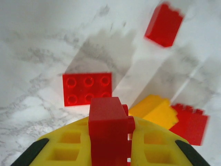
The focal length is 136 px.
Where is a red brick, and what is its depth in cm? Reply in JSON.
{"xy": [108, 118], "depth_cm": 7.1}
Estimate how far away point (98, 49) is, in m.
0.150
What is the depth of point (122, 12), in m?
0.151
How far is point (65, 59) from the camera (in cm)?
14.2
